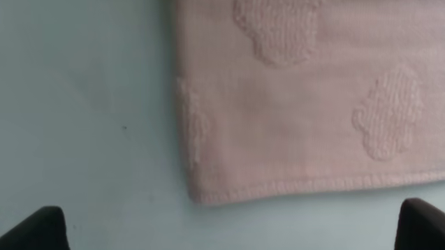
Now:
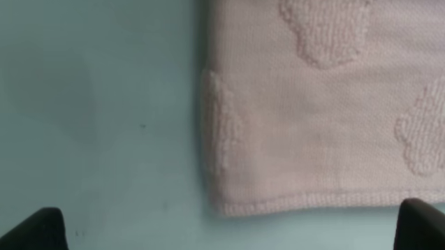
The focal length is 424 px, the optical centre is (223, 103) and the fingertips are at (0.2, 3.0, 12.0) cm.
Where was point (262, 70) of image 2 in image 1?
[223, 73]
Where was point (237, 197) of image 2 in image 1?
[210, 188]
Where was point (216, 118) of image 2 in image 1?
[184, 118]
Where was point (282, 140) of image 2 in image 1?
[248, 135]
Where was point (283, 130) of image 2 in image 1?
[247, 125]
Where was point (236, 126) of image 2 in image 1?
[204, 124]
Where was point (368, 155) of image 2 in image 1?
[329, 144]
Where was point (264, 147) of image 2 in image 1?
[231, 142]
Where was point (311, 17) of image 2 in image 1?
[264, 24]
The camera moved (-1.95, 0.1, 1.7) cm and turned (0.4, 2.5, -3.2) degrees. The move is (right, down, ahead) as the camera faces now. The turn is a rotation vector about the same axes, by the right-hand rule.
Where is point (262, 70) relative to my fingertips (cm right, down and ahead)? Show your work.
In image 1: (223, 73)
Lens distortion: small
With the camera's turn undone = (223, 73) rotated by (-0.4, -2.5, 3.2) degrees = (206, 75)
Parallax in x = 206 - 262 = -56 px
Pixels from centre = 206 - 223 = -17 px
Depth = (focal length · move right - pixels from centre · move ahead) / parallax = (424 · (-1.95) - (-17) · 1.7) / (-56) = (-826.8 - (-28.9)) / (-56) = -797.9 / (-56) = 14.2 cm
Right of the camera = (x - centre x) · depth / focal length = (262 - 223) · 14.2 / 424 = 1.3 cm
Down from the camera = (y - centre y) · depth / focal length = (70 - 103) · 14.2 / 424 = -1.1 cm
From the fingertips = (right, down, depth) - fingertips = (1.3, -1.1, 14.2) - (0.2, 3.0, 12.0) = (1.1, -4.1, 2.2) cm
Between the fingers? no
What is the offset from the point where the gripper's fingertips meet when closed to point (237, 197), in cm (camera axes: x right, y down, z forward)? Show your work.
In image 1: (210, 188)
Lens distortion: small
With the camera's turn undone = (210, 188) rotated by (-0.4, -2.5, 3.2) degrees = (187, 190)
Parallax in x = 187 - 237 = -50 px
Pixels from centre = 187 - 223 = -36 px
Depth = (focal length · move right - pixels from centre · move ahead) / parallax = (424 · (-1.95) - (-36) · 1.7) / (-50) = (-826.8 - (-61.2)) / (-50) = -765.6 / (-50) = 15.3 cm
Right of the camera = (x - centre x) · depth / focal length = (237 - 223) · 15.3 / 424 = 0.5 cm
Down from the camera = (y - centre y) · depth / focal length = (197 - 103) · 15.3 / 424 = 3.4 cm
From the fingertips = (right, down, depth) - fingertips = (0.5, 3.4, 15.3) - (0.2, 3.0, 12.0) = (0.3, 0.4, 3.3) cm
Between the fingers? no
